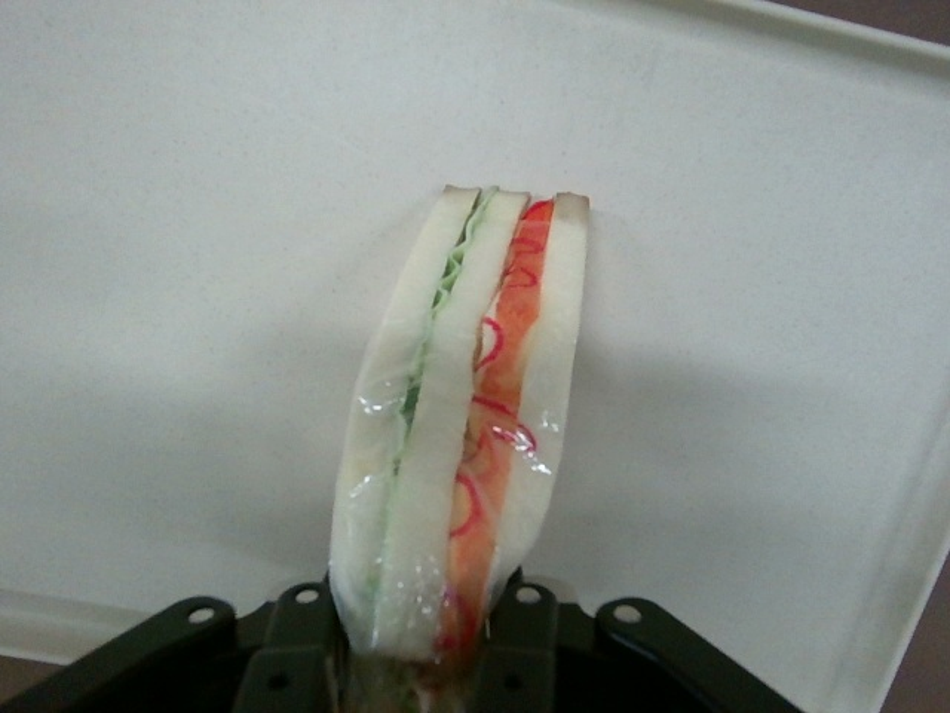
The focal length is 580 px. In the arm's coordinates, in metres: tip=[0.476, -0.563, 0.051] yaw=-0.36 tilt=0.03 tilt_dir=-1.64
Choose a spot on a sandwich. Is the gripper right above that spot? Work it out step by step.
Sandwich: pixel (459, 416)
Spot straight below the gripper: (436, 548)
Offset right in the image ~ 0.008 m
Offset up in the image ~ 0.048 m
Image right, in the arm's axes = (cos(yaw), sin(yaw)) = (cos(-0.36), sin(-0.36)) = (0.936, -0.352)
Image up, in the arm's axes = (-sin(yaw), cos(yaw)) = (0.352, 0.936)
Move = offset right * image right + offset up * image up = 0.008 * (0.936, -0.352) + 0.048 * (0.352, 0.936) = (0.024, 0.042) m
Target = tip + move = (0.476, -0.563) + (0.024, 0.042) = (0.500, -0.521) m
Length of the move = sqrt(0.024**2 + 0.042**2) = 0.048 m
Lined up (within 0.02 m)? 0.048 >= 0.02, so no
